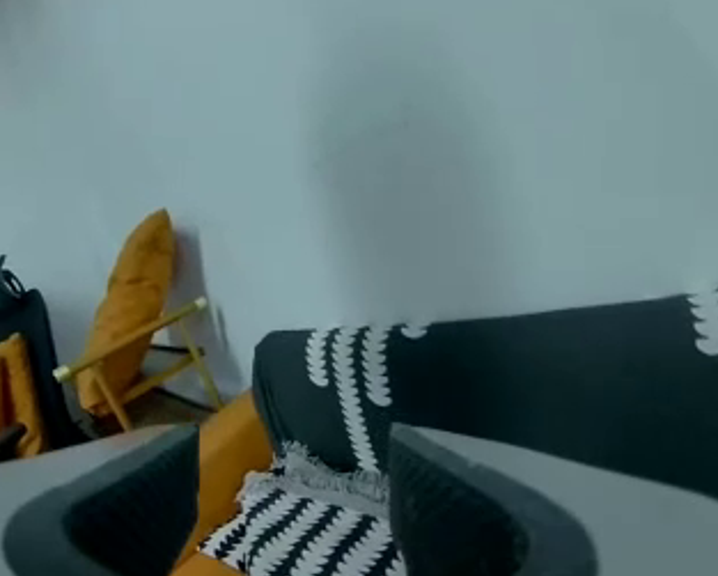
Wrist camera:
<question>If I'm looking through this camera, how far away is the point at (30, 53) in centimetres? Format: JSON</question>
<answer>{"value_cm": 85.5}</answer>
<question>If I'm looking through this camera, how far away is the point at (86, 17) in centimetres? Format: JSON</question>
<answer>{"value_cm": 63.0}</answer>
<question>If I'm looking through this camera, how far away is the point at (33, 274) in centimetres? Format: JSON</question>
<answer>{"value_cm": 92.0}</answer>
<question>If I'm looking through this camera, how far away is the point at (487, 17) in centimetres? Format: JSON</question>
<answer>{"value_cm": 32.4}</answer>
<question>If I'm looking through this camera, how far away is the point at (297, 198) in centimetres? Format: JSON</question>
<answer>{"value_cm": 57.1}</answer>
<question>If I'm looking through this camera, how far away is the point at (549, 104) in centimetres? Format: JSON</question>
<answer>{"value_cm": 34.1}</answer>
<question>What distance is the point at (439, 446) from the camera at in centimetres? Format: JSON</question>
<answer>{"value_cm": 8.7}</answer>
